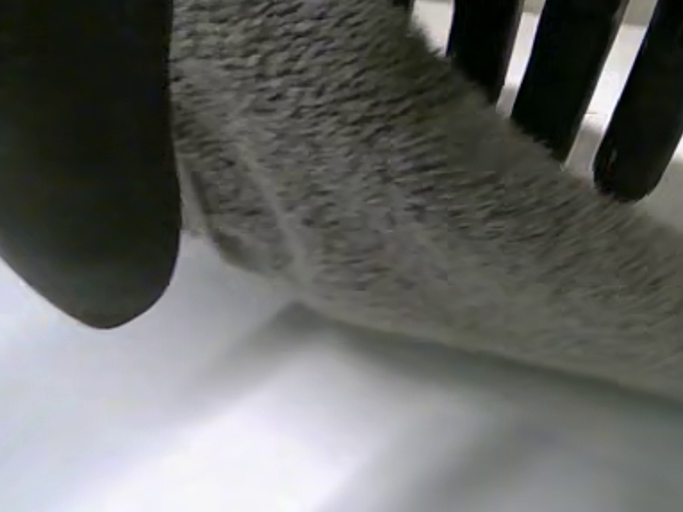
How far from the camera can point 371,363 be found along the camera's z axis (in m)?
0.232

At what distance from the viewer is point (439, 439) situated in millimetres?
203

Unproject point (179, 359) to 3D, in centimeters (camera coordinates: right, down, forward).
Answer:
(-5.5, 3.5, 24.2)

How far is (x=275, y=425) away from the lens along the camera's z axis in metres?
0.213

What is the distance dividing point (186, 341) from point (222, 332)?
0.013 m

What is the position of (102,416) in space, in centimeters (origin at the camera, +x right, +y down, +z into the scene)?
(-7.4, 5.0, 22.3)

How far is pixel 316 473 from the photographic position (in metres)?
0.196

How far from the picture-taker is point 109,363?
0.243m

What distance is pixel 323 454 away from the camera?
0.202 metres

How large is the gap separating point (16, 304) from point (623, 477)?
8.83 inches

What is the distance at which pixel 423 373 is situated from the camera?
0.226m

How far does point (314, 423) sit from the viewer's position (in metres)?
0.212

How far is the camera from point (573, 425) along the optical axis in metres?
0.202

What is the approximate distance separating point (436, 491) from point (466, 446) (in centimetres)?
1.8

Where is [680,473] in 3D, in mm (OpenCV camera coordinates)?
(92, 59, 185)
